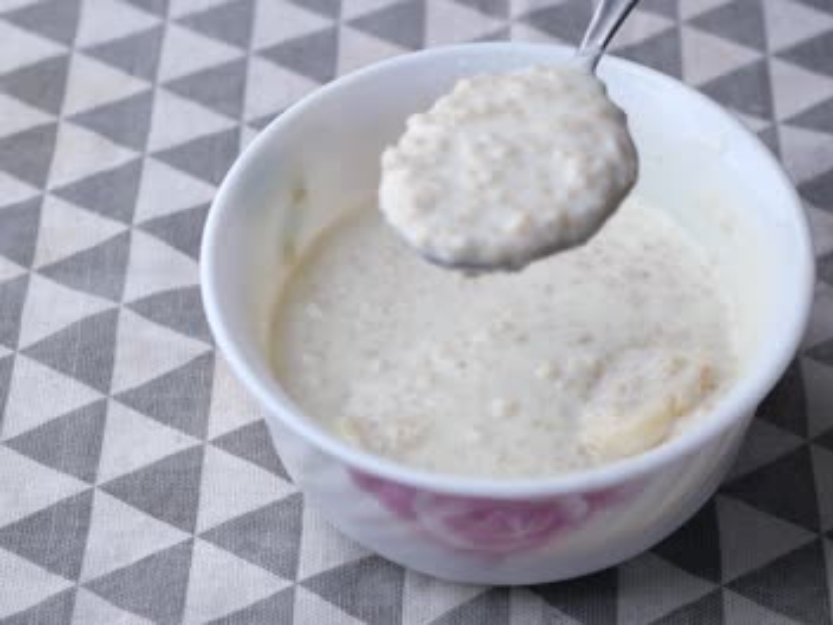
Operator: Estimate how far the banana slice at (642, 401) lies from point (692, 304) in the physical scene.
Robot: 1.6 in
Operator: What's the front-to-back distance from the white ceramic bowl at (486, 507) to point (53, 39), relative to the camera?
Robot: 6.1 in
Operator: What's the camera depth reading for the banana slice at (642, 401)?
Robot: 18.3 in
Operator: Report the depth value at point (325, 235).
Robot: 20.1 in
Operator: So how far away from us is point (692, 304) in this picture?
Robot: 19.6 in
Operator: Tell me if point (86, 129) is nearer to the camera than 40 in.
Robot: yep
